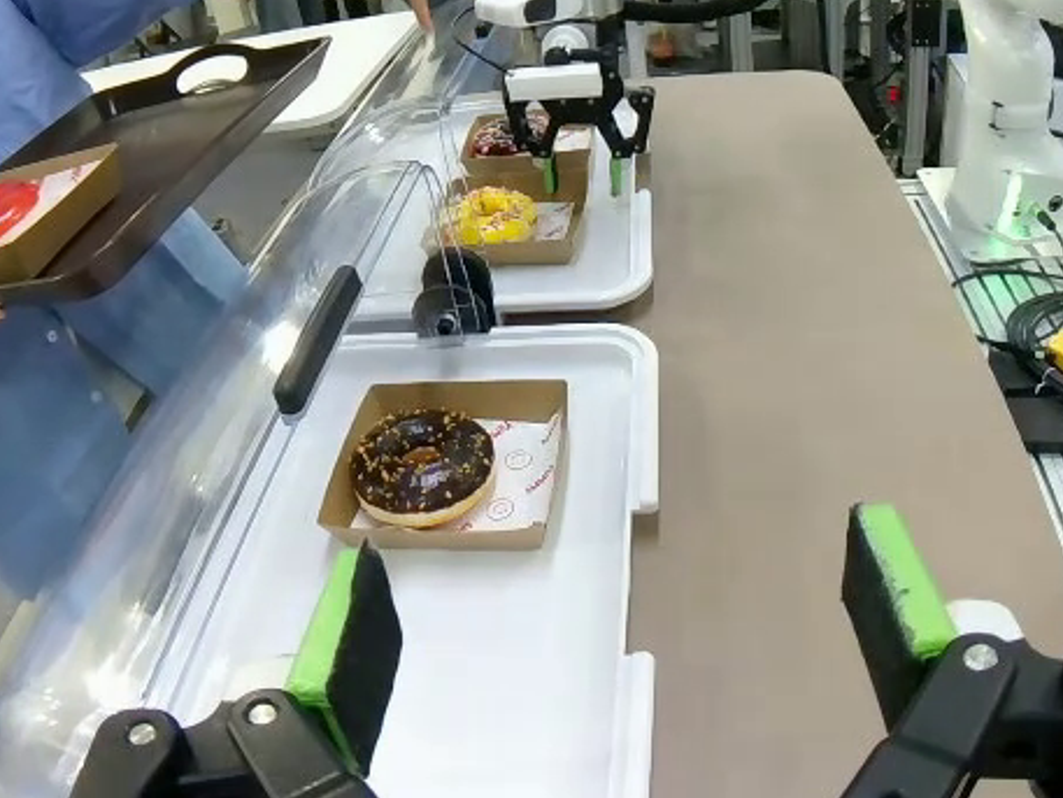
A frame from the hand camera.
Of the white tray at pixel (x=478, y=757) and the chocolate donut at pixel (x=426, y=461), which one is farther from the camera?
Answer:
the chocolate donut
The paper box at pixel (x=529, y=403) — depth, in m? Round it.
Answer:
~0.57 m
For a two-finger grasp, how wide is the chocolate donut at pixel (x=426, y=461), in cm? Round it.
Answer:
~9 cm
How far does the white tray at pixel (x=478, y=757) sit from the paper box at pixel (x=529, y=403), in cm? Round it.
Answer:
~25 cm
